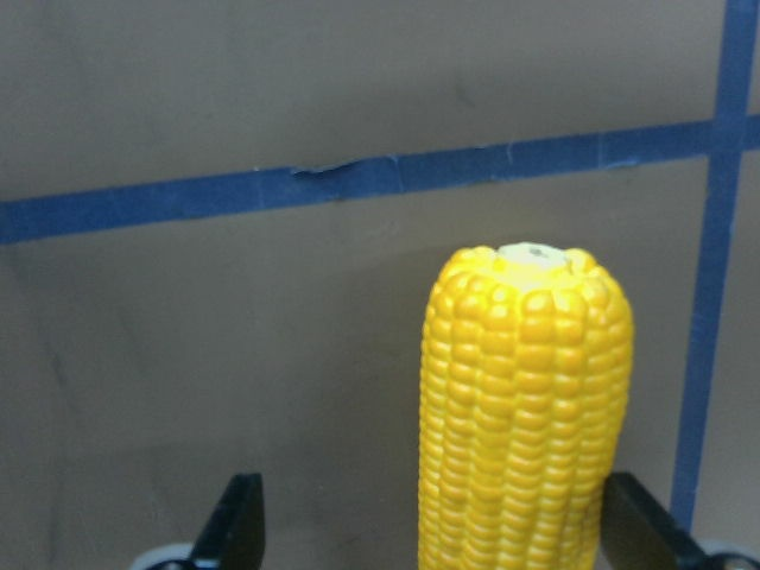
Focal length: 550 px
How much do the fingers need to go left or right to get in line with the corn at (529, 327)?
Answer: Right: 1.9 centimetres.
